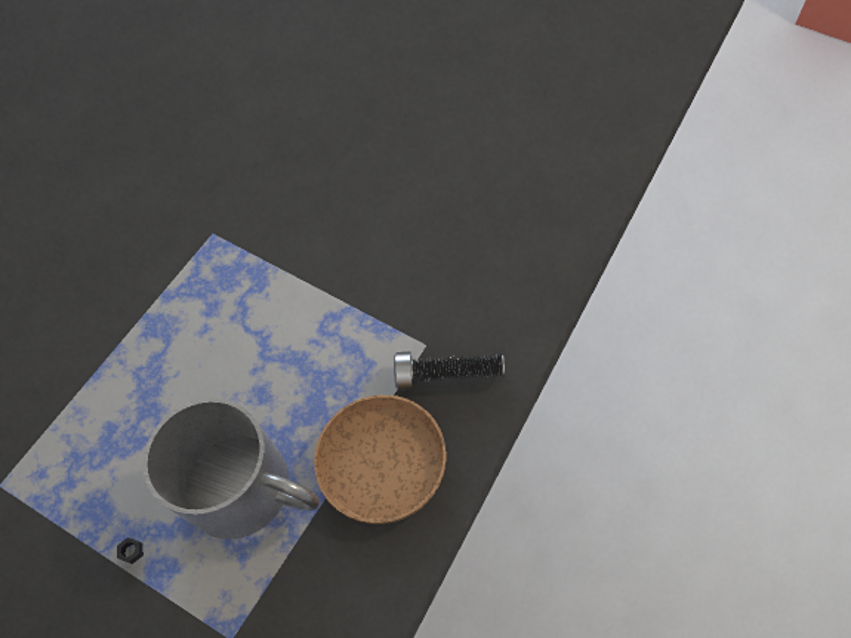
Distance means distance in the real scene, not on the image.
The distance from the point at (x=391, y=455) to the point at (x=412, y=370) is 68 millimeters.
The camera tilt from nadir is 27 deg.
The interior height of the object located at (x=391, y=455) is 15 millimeters.
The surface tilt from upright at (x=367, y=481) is 90 deg.
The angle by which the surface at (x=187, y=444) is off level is 90 deg.
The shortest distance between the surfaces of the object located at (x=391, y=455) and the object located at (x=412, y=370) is 8 millimeters.
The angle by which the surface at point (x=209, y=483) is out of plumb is 90 deg.
